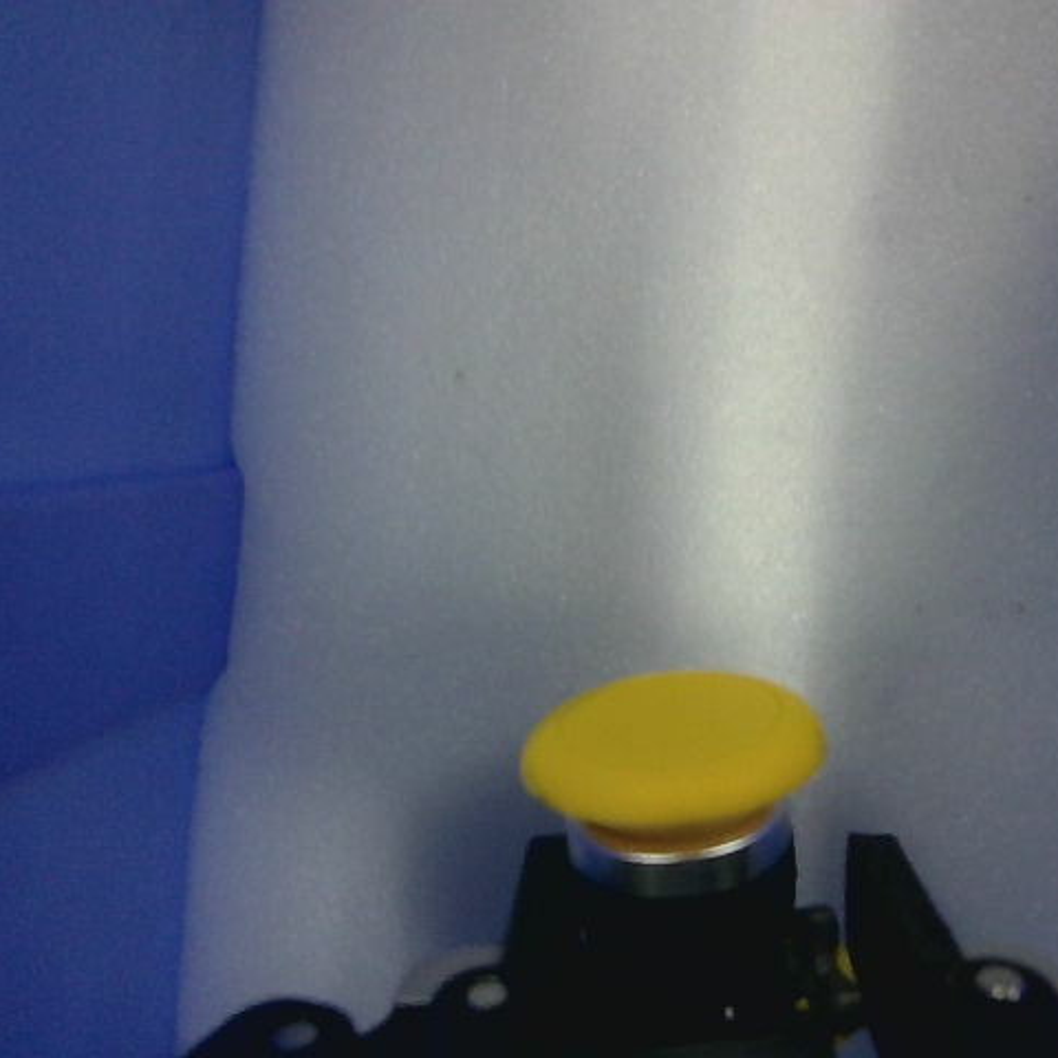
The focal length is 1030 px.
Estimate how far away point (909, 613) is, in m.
0.165
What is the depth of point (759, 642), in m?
0.165
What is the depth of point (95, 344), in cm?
11.7
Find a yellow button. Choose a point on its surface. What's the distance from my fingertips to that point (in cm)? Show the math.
Where the fingertips would meet: at (712, 898), depth ~ 16.0 cm
Yellow button: at (668, 754), depth ~ 13.5 cm
Forward = object depth - fingertip depth = 13.5 - 16.0 = -2.5 cm
Right of the fingertips ~ -0.8 cm
Down from the fingertips ~ -2.8 cm
Straight-line distance = sqrt(forward**2 + right**2 + down**2) = sqrt((-2.5)**2 + (-0.8)**2 + (-2.8)**2) = 3.8 cm
